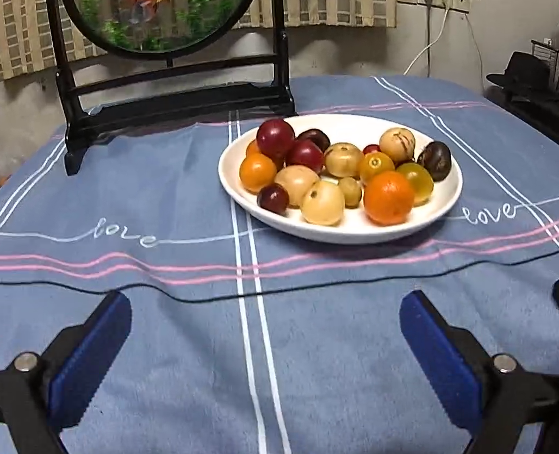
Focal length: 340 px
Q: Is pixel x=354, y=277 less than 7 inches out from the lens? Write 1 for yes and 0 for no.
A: 0
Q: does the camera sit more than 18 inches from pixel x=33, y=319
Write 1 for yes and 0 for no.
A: 0
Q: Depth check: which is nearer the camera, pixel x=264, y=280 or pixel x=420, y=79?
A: Pixel x=264, y=280.
